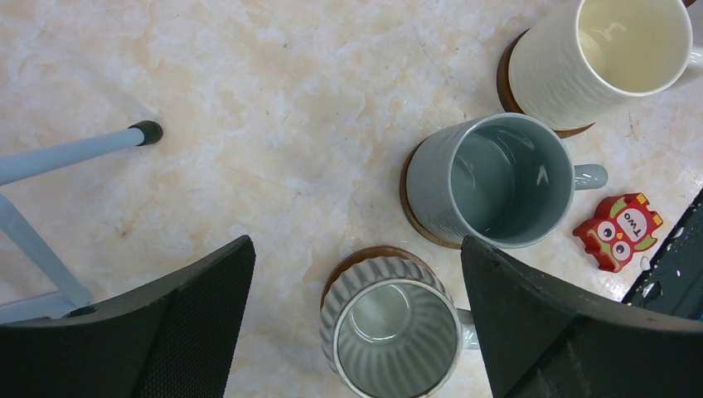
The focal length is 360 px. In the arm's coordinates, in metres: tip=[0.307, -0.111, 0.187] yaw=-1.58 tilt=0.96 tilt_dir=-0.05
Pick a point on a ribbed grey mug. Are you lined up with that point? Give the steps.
Ribbed grey mug: at (494, 180)
Going straight down, the gripper lands at: (347, 238)
Offset right in the image ≈ 0.132 m
Offset up in the image ≈ 0.052 m
Image right, in the arm's axes = (cos(yaw), sin(yaw)) = (cos(-1.58), sin(-1.58)) = (-0.009, -1.000)
Image up, in the arm's axes = (-sin(yaw), cos(yaw)) = (1.000, -0.009)
Move = offset right · image right + offset up · image up = 0.132 · (-0.009, -1.000) + 0.052 · (1.000, -0.009) = (0.051, -0.132) m
Target = tip + move = (0.307, -0.111) + (0.051, -0.132) = (0.358, -0.243) m
Length of the move = √(0.051² + (-0.132)²) = 0.142 m
Lined up (within 0.02 m)? 0.142 ≥ 0.02, so no
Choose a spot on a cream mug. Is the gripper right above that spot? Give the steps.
Cream mug: at (606, 53)
Going straight down, the gripper lands at: (347, 238)
Offset right in the image ≈ 0.226 m
Offset up in the image ≈ 0.161 m
Image right, in the arm's axes = (cos(yaw), sin(yaw)) = (cos(-1.58), sin(-1.58)) = (-0.009, -1.000)
Image up, in the arm's axes = (-sin(yaw), cos(yaw)) = (1.000, -0.009)
Move = offset right · image right + offset up · image up = 0.226 · (-0.009, -1.000) + 0.161 · (1.000, -0.009) = (0.159, -0.227) m
Target = tip + move = (0.307, -0.111) + (0.159, -0.227) = (0.466, -0.338) m
Length of the move = √(0.159² + (-0.227)²) = 0.277 m
Lined up (within 0.02 m)? 0.277 ≥ 0.02, so no
